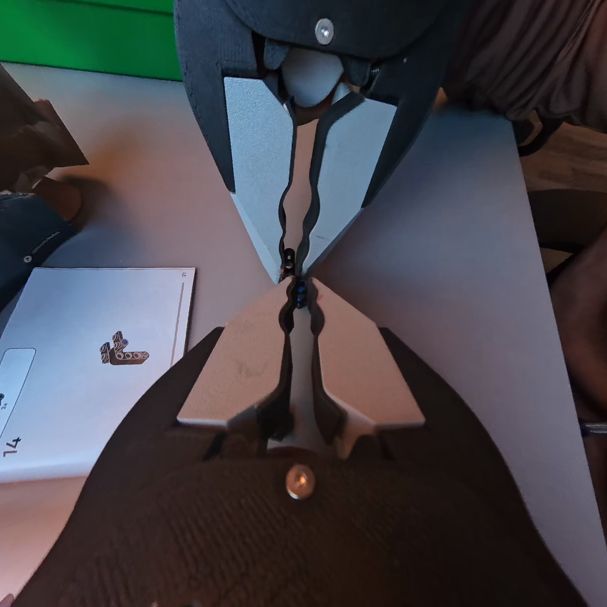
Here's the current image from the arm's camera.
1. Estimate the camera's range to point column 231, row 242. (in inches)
7.4
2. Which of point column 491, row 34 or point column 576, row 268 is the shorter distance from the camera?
point column 491, row 34
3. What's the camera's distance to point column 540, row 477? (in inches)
5.7
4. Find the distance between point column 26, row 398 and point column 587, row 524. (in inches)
12.3
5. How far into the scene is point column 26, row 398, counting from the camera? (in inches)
5.4
